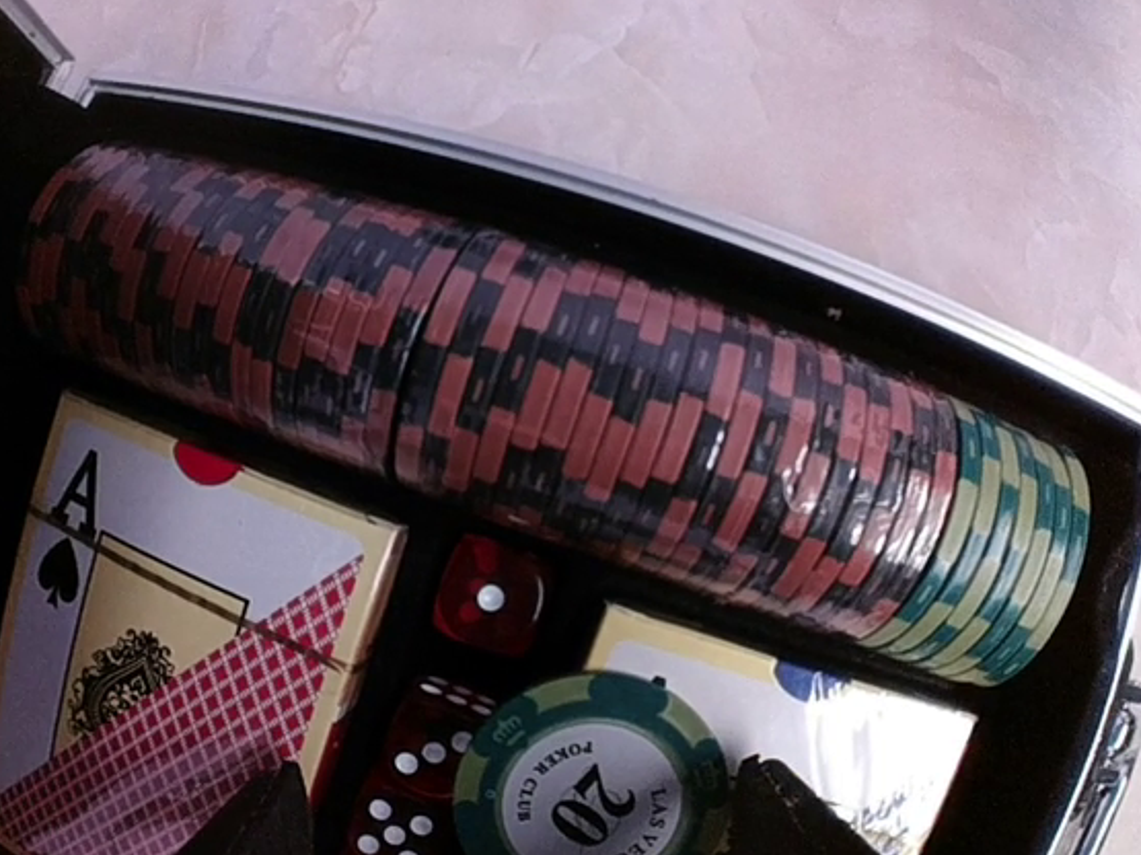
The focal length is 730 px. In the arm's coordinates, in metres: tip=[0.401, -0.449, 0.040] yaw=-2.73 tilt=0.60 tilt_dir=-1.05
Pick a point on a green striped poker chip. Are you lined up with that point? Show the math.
Green striped poker chip: at (593, 782)
Going straight down, the gripper lands at: (519, 803)
Error right in the picture ≈ 0.010 m
Error up in the picture ≈ 0.003 m
Picture right, in the arm's axes = (cos(yaw), sin(yaw)) = (cos(-2.73), sin(-2.73)) = (-0.916, -0.400)
Picture up, in the arm's axes = (-sin(yaw), cos(yaw)) = (0.400, -0.916)
Move = error right · picture right + error up · picture up = 0.010 · (-0.916, -0.400) + 0.003 · (0.400, -0.916) = (-0.008, -0.007) m
Target = tip + move = (0.401, -0.449) + (-0.008, -0.007) = (0.393, -0.456) m
Length of the move = √((-0.008)² + (-0.007)²) = 0.011 m
Lined up (within 0.02 m)? 0.011 < 0.02, so yes
